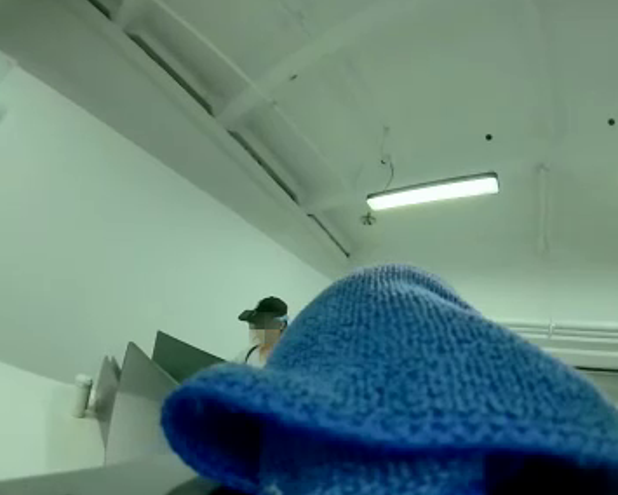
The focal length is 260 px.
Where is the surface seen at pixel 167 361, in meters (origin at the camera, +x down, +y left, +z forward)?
(0.416, 0.555, 0.896)

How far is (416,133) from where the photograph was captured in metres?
2.307

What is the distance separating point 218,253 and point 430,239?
2636mm

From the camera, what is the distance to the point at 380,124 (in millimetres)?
2387

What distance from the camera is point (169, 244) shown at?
84.13 inches

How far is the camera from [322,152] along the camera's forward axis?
2.959 m

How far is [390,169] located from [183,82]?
2.384 metres

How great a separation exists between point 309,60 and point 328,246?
255.5 centimetres

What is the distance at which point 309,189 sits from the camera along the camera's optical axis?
361.0 cm

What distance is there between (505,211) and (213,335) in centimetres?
325.0

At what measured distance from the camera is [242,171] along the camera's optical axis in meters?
3.088

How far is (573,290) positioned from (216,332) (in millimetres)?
3612

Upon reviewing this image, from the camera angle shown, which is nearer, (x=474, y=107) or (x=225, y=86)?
(x=474, y=107)

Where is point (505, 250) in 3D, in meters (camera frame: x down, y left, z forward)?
(-0.052, -2.269, 2.594)

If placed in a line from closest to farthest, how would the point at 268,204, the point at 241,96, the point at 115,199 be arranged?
the point at 115,199
the point at 241,96
the point at 268,204

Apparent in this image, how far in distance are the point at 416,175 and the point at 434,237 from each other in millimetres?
1019

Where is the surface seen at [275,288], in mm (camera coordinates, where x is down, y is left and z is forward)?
(451, 374, 2920)

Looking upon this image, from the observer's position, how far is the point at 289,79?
2307 millimetres

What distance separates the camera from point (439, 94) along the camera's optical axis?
1.916 meters

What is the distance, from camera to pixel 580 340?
5.283 ft

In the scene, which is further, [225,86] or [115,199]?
[225,86]

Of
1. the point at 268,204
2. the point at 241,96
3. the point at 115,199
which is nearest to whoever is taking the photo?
the point at 115,199
